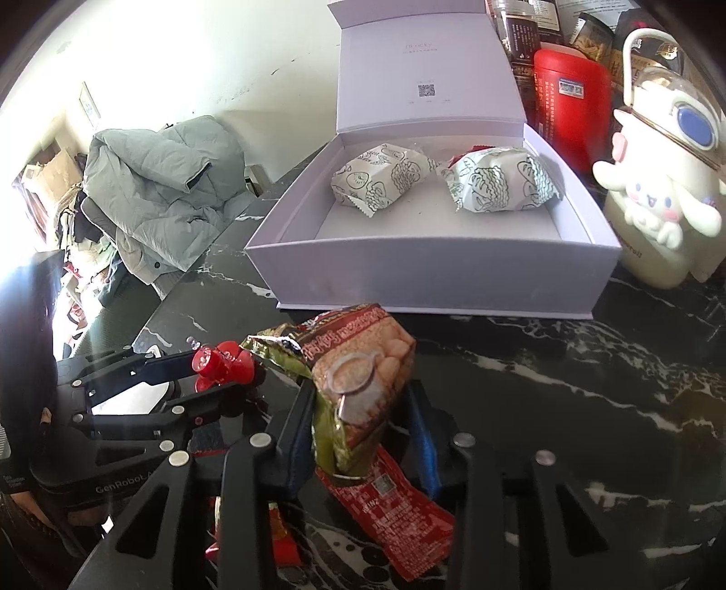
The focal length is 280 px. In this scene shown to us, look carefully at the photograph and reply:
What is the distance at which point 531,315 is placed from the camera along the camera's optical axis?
150 mm

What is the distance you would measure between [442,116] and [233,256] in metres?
0.280

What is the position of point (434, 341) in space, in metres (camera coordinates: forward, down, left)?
(0.160, 0.016, -0.043)

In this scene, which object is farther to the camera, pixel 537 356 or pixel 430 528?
pixel 537 356

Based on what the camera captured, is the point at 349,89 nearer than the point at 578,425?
No

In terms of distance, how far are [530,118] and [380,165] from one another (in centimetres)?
23.7

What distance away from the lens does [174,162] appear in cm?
54.6

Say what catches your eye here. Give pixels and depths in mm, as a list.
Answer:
- red sachet [390, 513]: 102 mm
- open white box [436, 272]: 144 mm
- green snack bag [359, 386]: 99 mm

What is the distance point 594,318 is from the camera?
5.33 inches

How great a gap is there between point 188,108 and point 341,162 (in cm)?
89.6

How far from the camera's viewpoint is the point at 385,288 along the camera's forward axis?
164mm

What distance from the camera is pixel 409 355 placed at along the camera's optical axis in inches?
4.41

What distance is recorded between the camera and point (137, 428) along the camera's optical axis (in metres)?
0.092

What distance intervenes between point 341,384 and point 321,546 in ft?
0.303

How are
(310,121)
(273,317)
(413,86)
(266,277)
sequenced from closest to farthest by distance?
1. (266,277)
2. (273,317)
3. (413,86)
4. (310,121)

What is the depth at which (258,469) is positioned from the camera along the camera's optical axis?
0.065 metres

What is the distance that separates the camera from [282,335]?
0.119 metres

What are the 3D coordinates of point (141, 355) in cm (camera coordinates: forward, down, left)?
(15.0, 2.9, 15.3)
